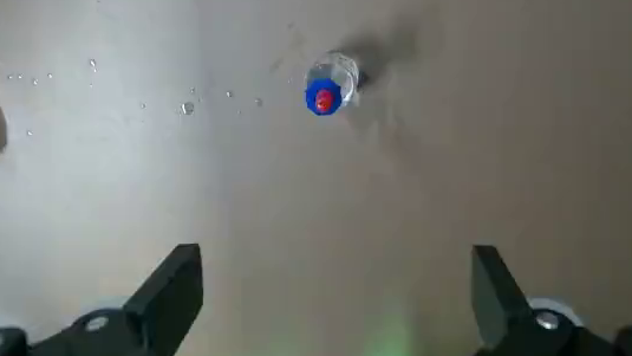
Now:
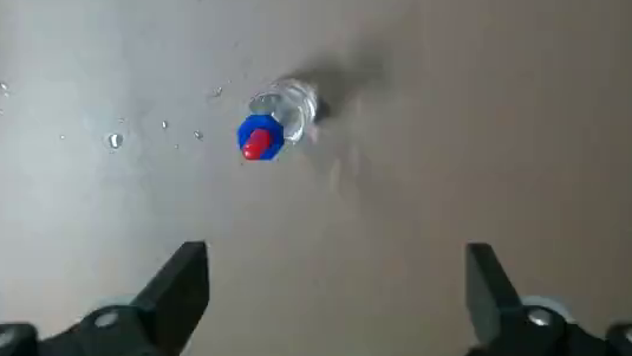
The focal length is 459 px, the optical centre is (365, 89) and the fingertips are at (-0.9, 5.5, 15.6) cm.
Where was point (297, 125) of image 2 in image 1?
[348, 89]
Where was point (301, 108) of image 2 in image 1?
[350, 74]
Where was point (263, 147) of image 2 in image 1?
[329, 103]
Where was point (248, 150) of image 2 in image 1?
[320, 104]
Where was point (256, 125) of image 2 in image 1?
[321, 87]
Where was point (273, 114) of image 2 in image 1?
[332, 78]
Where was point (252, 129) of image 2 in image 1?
[317, 89]
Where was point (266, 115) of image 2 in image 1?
[327, 78]
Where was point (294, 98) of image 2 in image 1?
[345, 67]
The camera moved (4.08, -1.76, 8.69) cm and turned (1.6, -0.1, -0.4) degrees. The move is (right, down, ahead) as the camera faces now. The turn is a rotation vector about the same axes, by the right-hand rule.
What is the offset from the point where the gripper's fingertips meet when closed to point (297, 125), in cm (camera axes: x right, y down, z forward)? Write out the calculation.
Match in image 1: (348, 89)
Lens distortion: small
Without the rotation = (348, 89) rotated by (-1.6, 0.1, 0.4) degrees = (349, 102)
Shift in x = 349 − 297 = 52 px
Pixels from centre = 349 − 365 = -16 px
Depth = (focal length × move right − pixels from centre × move ahead) / shift = (459 × 4.08 − (-16) × 8.69) / 52 = (1872.72 − (-139.04)) / 52 = 2011.76 / 52 = 38.7 cm
Right of the camera = (x − centre x) × depth / focal length = (297 − 365) × 38.7 / 459 = -5.7 cm
Down from the camera = (y − centre y) × depth / focal length = (125 − 89) × 38.7 / 459 = 3.0 cm
From the fingertips = (right, down, depth) − fingertips = (-5.7, 3.0, 38.7) − (-0.9, 5.5, 15.6) = (-4.8, -2.5, 23.1) cm
Between the fingers? no
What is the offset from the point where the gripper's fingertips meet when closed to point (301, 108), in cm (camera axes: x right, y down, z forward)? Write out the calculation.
Match in image 1: (350, 74)
Lens distortion: small
Without the rotation = (350, 74) rotated by (-1.6, 0.1, 0.4) degrees = (351, 87)
Shift in x = 351 − 301 = 50 px
Pixels from centre = 351 − 365 = -14 px
Depth = (focal length × move right − pixels from centre × move ahead) / shift = (459 × 4.08 − (-14) × 8.69) / 50 = (1872.72 − (-121.66)) / 50 = 1994.38 / 50 = 39.9 cm
Right of the camera = (x − centre x) × depth / focal length = (301 − 365) × 39.9 / 459 = -5.6 cm
Down from the camera = (y − centre y) × depth / focal length = (108 − 89) × 39.9 / 459 = 1.7 cm
From the fingertips = (right, down, depth) − fingertips = (-5.6, 1.7, 39.9) − (-0.9, 5.5, 15.6) = (-4.7, -3.8, 24.3) cm
Between the fingers? no
